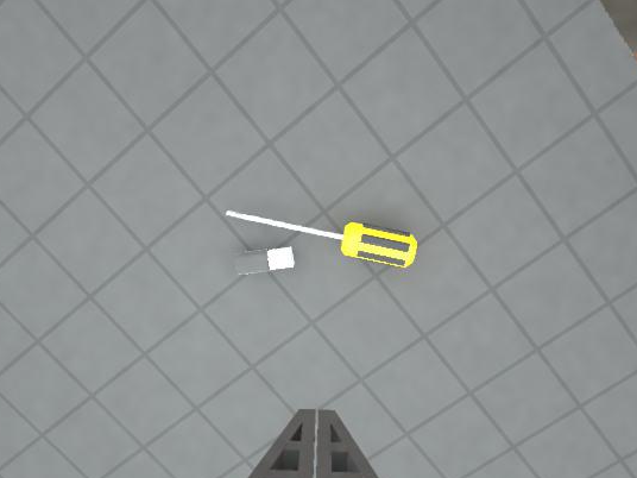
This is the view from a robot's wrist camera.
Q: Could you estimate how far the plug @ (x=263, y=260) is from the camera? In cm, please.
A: ~27 cm
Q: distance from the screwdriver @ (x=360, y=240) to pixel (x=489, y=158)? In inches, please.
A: ~4 in
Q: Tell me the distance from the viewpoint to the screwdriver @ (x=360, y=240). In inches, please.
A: ~10 in
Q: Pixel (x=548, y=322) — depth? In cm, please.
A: ~28 cm
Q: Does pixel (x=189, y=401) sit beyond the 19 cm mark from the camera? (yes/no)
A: yes
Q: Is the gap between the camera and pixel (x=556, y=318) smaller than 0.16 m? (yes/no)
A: no
